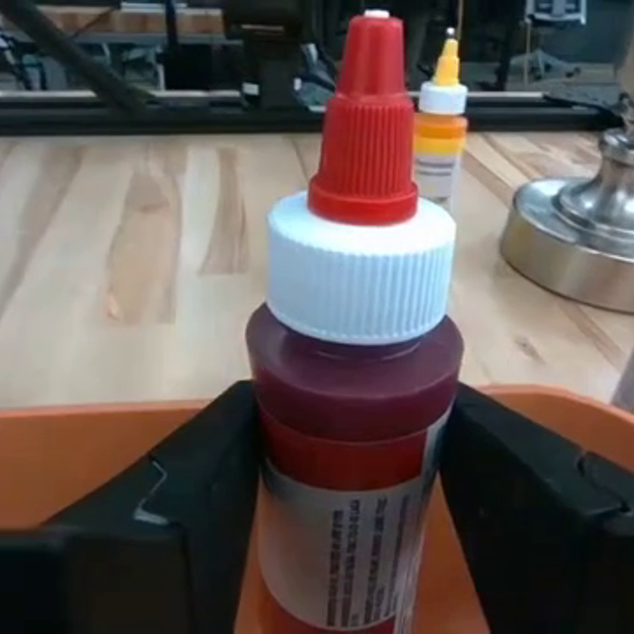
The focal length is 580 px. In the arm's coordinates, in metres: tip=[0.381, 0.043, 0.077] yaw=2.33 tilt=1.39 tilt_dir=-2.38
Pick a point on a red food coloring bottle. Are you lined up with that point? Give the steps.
Red food coloring bottle: pixel (349, 397)
Where the gripper would land if lowered vertically: (359, 412)
Offset right in the image ≈ -0.004 m
Offset up in the image ≈ -0.021 m (measured parallel to the ground, though from here the point appears above the landing spot)
Image right, in the arm's axes = (cos(yaw), sin(yaw)) = (cos(2.33), sin(2.33)) = (-0.688, 0.725)
Image up, in the arm's axes = (-sin(yaw), cos(yaw)) = (-0.725, -0.688)
Move = offset right × image right + offset up × image up = -0.004 × (-0.688, 0.725) + (-0.021) × (-0.725, -0.688) = (0.018, 0.012) m
New position = tip + move = (0.381, 0.043) + (0.018, 0.012) = (0.399, 0.055) m
Length of the move = √(0.018² + 0.012²) = 0.022 m
Lined up (within 0.02 m)? 0.022 ≥ 0.02, so no
